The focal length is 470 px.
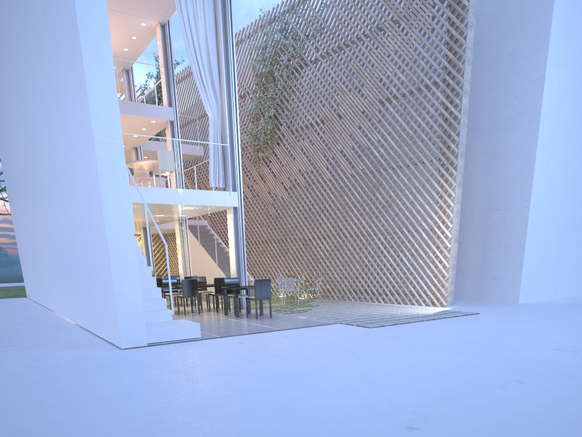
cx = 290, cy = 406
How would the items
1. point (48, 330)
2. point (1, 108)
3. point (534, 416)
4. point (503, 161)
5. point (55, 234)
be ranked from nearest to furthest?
1. point (534, 416)
2. point (48, 330)
3. point (55, 234)
4. point (503, 161)
5. point (1, 108)

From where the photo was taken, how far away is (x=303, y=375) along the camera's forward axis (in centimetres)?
260

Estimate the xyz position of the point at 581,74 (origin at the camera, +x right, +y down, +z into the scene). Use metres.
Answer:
(3.45, -3.95, 5.56)

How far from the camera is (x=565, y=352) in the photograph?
9.85ft

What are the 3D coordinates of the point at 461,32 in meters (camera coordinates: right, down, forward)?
(1.81, -3.98, 4.98)

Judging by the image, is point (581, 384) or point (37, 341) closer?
point (581, 384)

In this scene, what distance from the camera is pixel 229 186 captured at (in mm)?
5588

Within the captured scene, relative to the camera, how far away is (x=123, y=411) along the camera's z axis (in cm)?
206

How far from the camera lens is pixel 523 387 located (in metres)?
2.24

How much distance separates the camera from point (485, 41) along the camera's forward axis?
5.70m

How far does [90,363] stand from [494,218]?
538cm

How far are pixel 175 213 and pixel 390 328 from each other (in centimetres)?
372

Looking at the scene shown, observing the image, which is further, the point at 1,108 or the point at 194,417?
the point at 1,108

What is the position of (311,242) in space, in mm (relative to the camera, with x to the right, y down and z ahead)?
(413, -3276, 9315)

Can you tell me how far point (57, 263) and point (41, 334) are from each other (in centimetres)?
137

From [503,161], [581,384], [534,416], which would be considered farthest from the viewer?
[503,161]

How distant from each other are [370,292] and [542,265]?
2.21 metres

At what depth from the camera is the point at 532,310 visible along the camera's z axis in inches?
203

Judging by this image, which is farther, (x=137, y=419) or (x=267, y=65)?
(x=267, y=65)

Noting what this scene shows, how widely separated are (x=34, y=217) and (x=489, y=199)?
19.8ft

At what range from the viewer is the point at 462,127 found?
205 inches

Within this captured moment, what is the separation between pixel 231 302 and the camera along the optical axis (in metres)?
7.07

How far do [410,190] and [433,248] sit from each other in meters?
1.94
